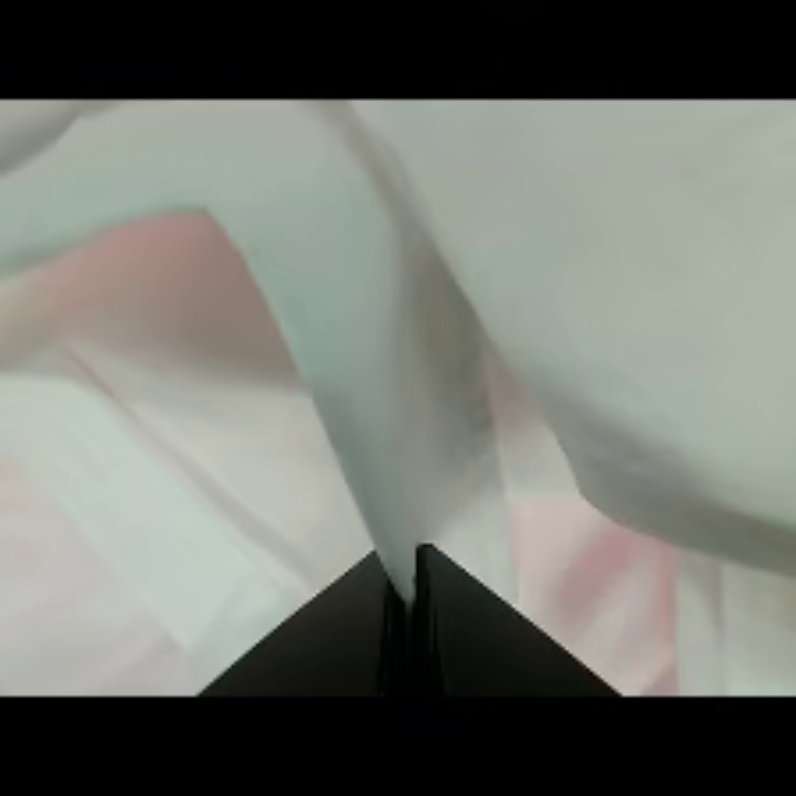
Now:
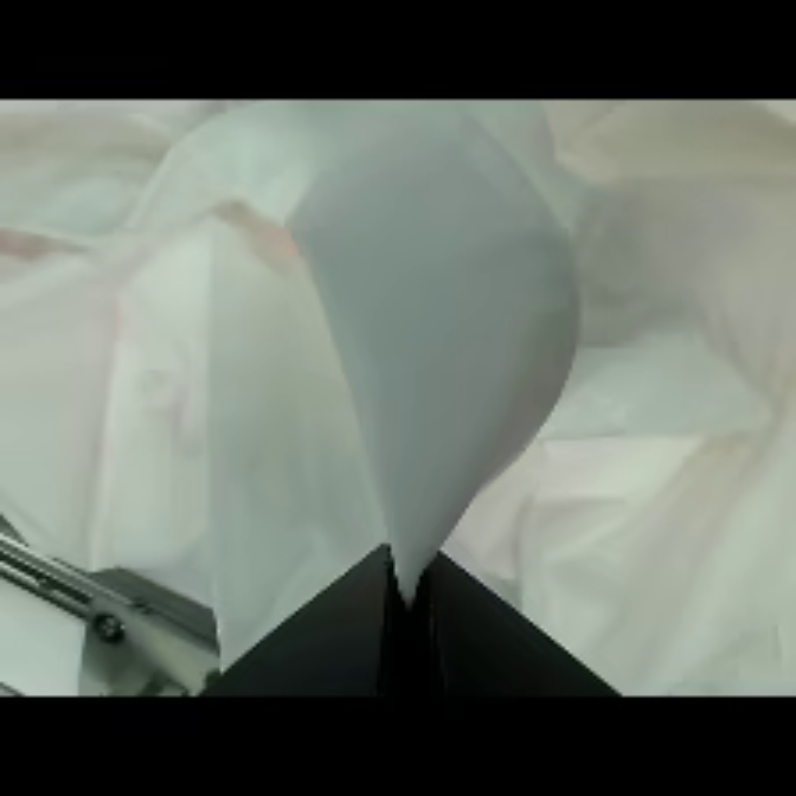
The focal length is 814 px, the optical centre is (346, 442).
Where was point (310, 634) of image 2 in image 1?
on the gripper
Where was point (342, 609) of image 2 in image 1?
on the gripper
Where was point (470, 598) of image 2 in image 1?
on the gripper
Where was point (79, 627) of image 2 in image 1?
out of view
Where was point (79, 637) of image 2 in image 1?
out of view
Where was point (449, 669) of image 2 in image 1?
on the gripper
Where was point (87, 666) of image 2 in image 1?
out of view
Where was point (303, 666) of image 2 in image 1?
on the gripper
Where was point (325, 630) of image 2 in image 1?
on the gripper
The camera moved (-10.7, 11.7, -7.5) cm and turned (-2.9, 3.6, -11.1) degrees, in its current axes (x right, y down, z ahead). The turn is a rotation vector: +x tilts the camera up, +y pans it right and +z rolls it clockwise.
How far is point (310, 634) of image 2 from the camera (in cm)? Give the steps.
Match in image 1: it moves with the camera, so can't triangulate
Depth ≈ 11.9 cm
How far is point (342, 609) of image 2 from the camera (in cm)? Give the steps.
Match in image 1: it moves with the camera, so can't triangulate
Depth ≈ 12.8 cm
